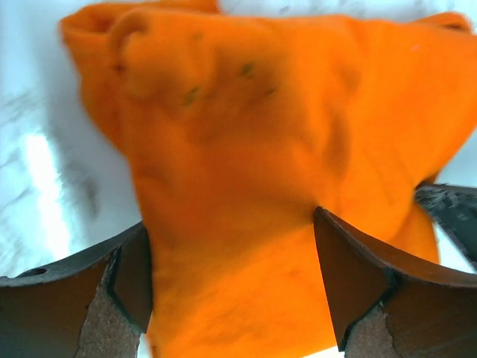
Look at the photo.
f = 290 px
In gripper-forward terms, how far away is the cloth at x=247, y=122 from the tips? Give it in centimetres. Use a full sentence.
The forward offset of the cloth from the gripper's fingertips along the approach axis is 2.3 cm.
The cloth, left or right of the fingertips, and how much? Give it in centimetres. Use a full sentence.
The left-right offset of the cloth with respect to the end effector is 0.4 cm to the right.
